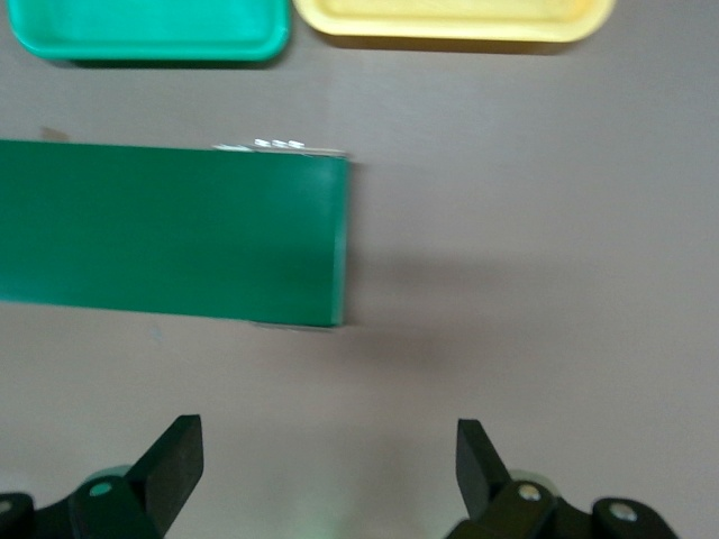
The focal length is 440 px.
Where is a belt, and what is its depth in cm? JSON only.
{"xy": [169, 231], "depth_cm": 37.7}
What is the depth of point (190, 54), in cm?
38.7
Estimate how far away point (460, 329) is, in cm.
45.6
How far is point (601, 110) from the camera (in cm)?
39.6
